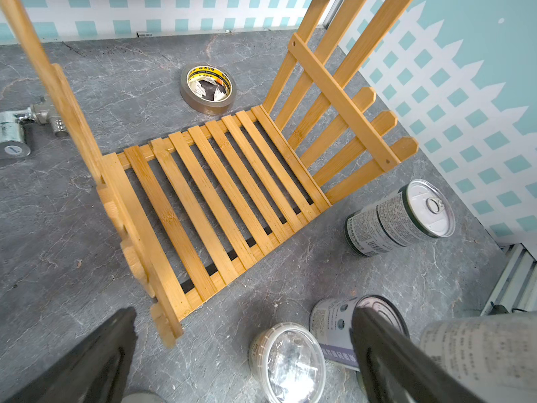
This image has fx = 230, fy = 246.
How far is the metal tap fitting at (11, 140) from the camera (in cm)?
26.4
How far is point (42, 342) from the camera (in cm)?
21.6
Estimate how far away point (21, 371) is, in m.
0.205
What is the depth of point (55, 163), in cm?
28.5
